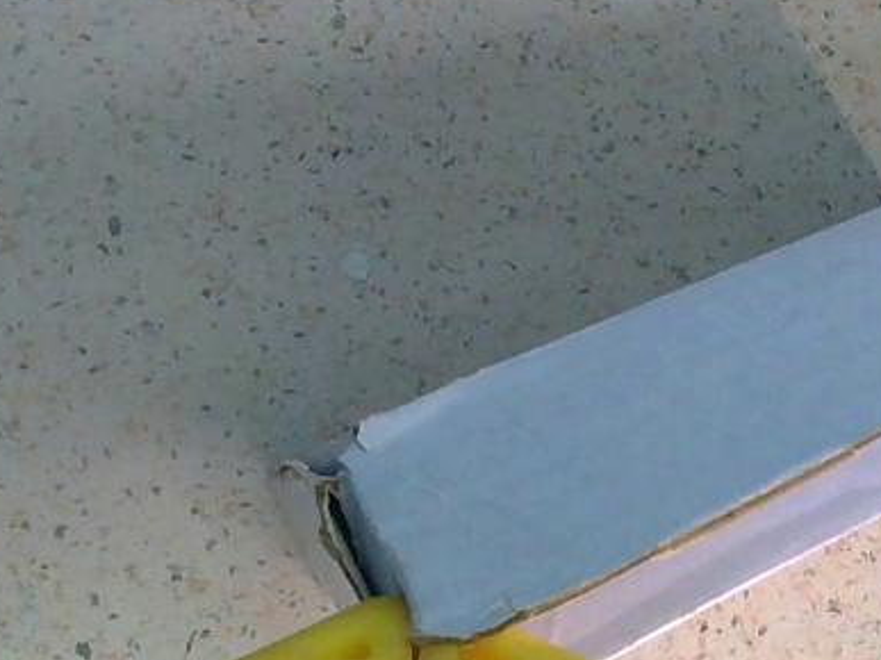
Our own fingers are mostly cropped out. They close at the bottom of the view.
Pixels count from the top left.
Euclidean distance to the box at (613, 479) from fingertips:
28 millimeters
